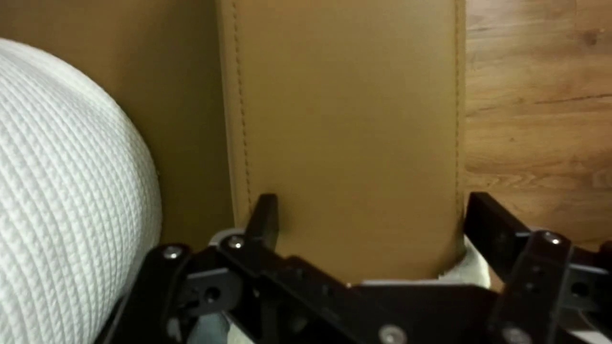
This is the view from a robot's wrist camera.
Prompt: I need the actual distance from the white woven basket @ (61, 191) to the spot at (287, 47), not the on-screen one. (Unit: centimeters) No need to be exact.
Response: 20

Prompt: How far does the brown stitched armrest @ (349, 120) lie from the point of view of this shot, in centimeters? No need to be exact.
Response: 15

Prompt: Not the pixel distance, the real one: how far is the brown stitched armrest @ (349, 120) from the spot at (584, 179), in centimeters? No need to be exact.
Response: 90

Prompt: Is the spot at (590, 86) nearer the camera than the white woven basket @ (61, 191), or is it the reverse?
Response: white woven basket @ (61, 191)

